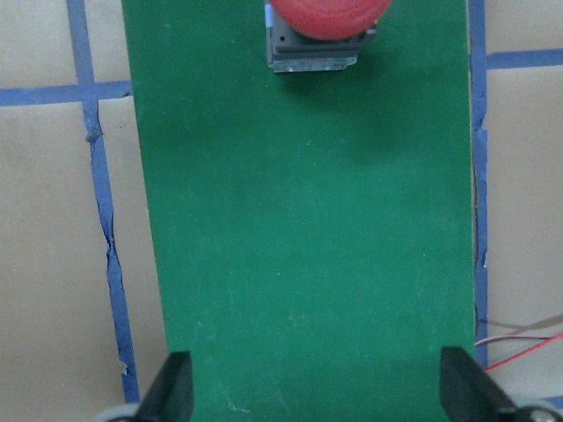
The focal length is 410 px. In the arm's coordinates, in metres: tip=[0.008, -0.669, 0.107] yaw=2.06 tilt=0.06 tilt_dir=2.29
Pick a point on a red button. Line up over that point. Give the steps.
Red button: at (321, 19)
Going straight down, the gripper lands at: (304, 324)
Offset right in the image ≈ 0.001 m
Offset up in the image ≈ 0.119 m
Image right, in the arm's axes = (cos(yaw), sin(yaw)) = (cos(2.06), sin(2.06)) = (-0.470, 0.883)
Image up, in the arm's axes = (-sin(yaw), cos(yaw)) = (-0.883, -0.470)
Move = offset right × image right + offset up × image up = 0.001 × (-0.470, 0.883) + 0.119 × (-0.883, -0.470) = (-0.106, -0.055) m
New position = tip + move = (0.008, -0.669) + (-0.106, -0.055) = (-0.098, -0.724) m
Length of the move = √((-0.106)² + (-0.055)²) = 0.119 m
Lined up before the move (within 0.02 m)? 0.119 ≥ 0.02, so no
